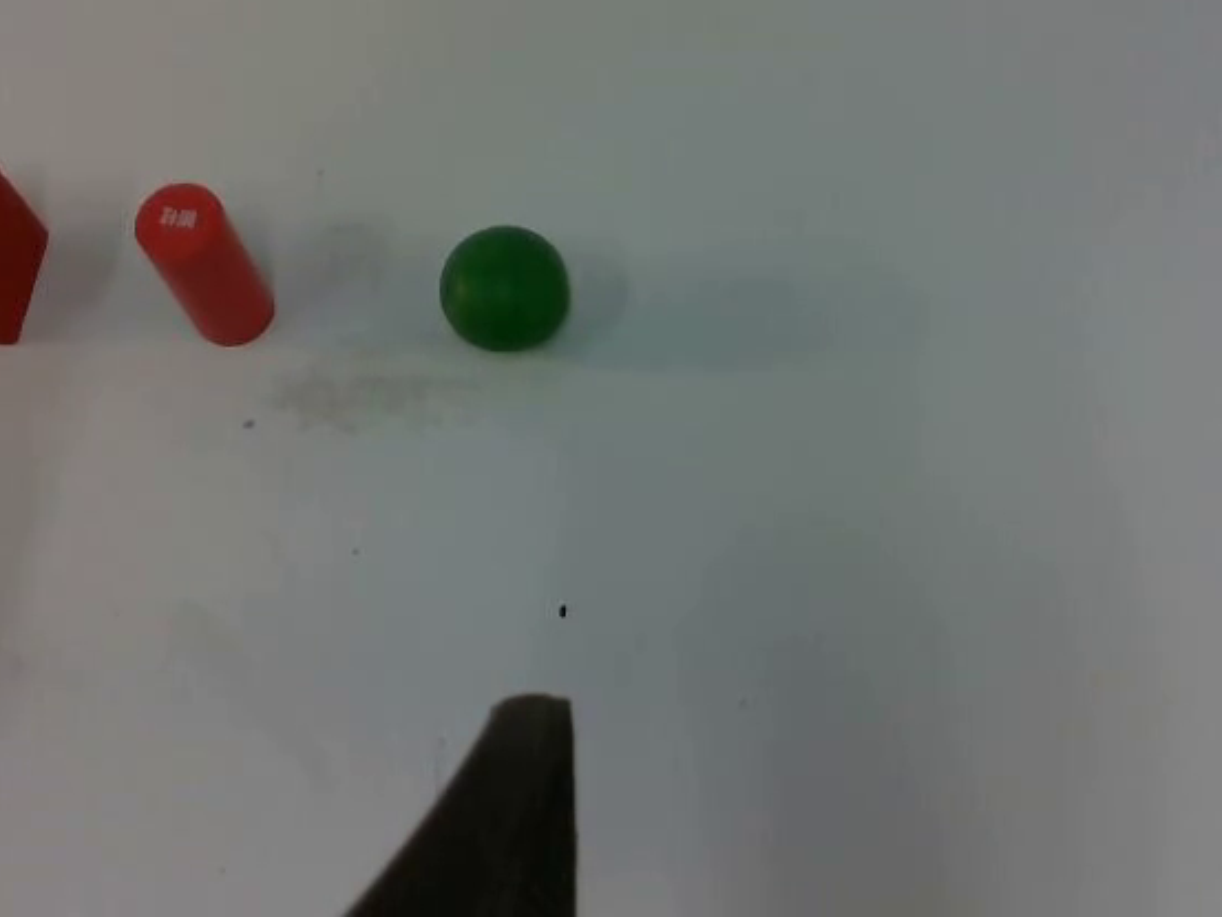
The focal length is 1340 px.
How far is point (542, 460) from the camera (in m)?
0.460
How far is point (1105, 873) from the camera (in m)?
0.389
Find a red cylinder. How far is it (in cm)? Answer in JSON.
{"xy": [186, 237], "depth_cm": 43.6}
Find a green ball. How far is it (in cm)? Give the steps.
Position in the image: (507, 277)
Edge pixels: (440, 288), (569, 288)
Span in pixels = 569 − 440 = 129 px
True span ≈ 4.3 cm
Depth = focal length × true span ÷ span in pixels = 1340 × 4.3 ÷ 129 = 44.7 cm
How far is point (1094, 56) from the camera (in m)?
0.531
